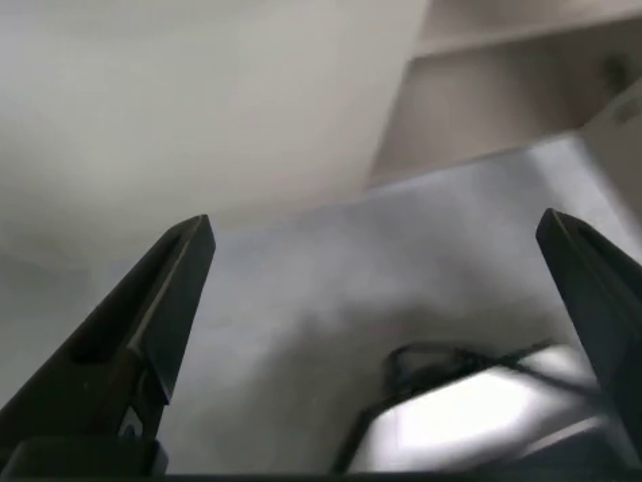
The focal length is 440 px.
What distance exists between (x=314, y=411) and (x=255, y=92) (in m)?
0.51

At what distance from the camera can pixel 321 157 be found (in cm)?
49.2

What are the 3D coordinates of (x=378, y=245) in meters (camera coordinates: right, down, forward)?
(0.100, 0.007, 0.747)

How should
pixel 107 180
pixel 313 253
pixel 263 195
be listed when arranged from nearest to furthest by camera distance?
pixel 107 180 → pixel 263 195 → pixel 313 253

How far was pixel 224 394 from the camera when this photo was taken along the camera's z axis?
2.215 ft

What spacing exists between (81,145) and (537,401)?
495 mm

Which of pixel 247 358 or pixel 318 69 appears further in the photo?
pixel 247 358

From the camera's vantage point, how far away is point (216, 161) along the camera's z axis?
0.42 metres

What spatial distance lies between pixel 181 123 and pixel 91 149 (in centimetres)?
6.9

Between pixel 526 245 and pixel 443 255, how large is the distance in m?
0.16

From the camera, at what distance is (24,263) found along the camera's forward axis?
1.696 ft

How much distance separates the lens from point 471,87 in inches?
26.65

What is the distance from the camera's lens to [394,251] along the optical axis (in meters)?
0.74

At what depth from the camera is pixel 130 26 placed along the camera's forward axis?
23.6 centimetres

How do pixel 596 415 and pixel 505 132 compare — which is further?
pixel 505 132

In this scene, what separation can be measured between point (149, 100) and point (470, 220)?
0.60 meters

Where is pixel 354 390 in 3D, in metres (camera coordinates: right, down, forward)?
(0.053, 0.235, 0.686)

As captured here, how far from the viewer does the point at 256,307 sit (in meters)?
0.71

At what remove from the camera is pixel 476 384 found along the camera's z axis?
1.534 feet

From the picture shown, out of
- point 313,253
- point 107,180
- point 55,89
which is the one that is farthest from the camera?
point 313,253

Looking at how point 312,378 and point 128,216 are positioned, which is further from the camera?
point 312,378

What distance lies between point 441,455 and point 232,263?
0.43 metres

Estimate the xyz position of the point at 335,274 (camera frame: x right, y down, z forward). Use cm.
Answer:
(2.6, 5.6, 73.1)
